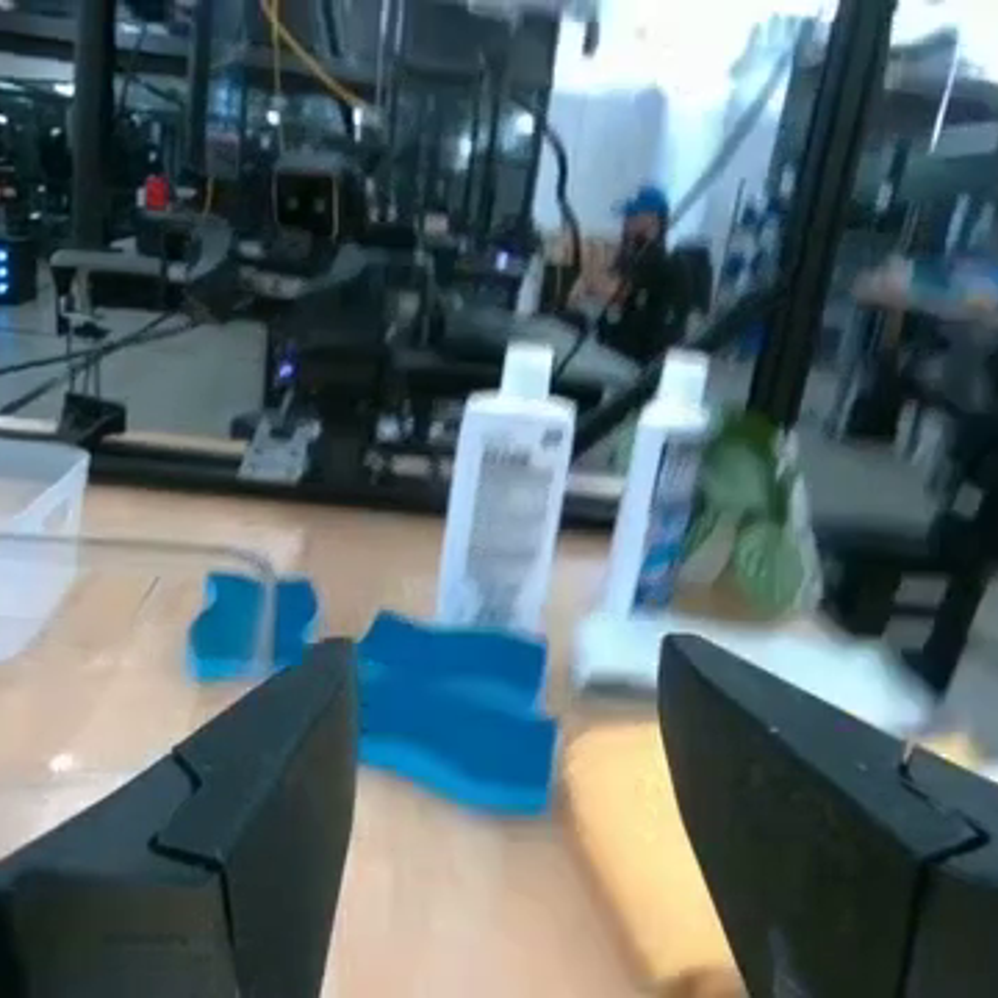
Q1. The gripper is over the wavy blue sponge at (225, 627) and must go to the white bottle at (514, 442). Which way across the image should it move, right or left?
A: left
B: right
A1. B

Q2. Horizontally speaking, is the white bottle at (514, 442) between the wavy blue sponge at (225, 627) and the left edge of the image?
A: no
B: yes
A2. A

Q3. If this picture were rotated 90 degrees counterclockwise, which of the white bottle at (514, 442) or the wavy blue sponge at (225, 627) would be further left?
A: the wavy blue sponge
B: the white bottle
A3. B

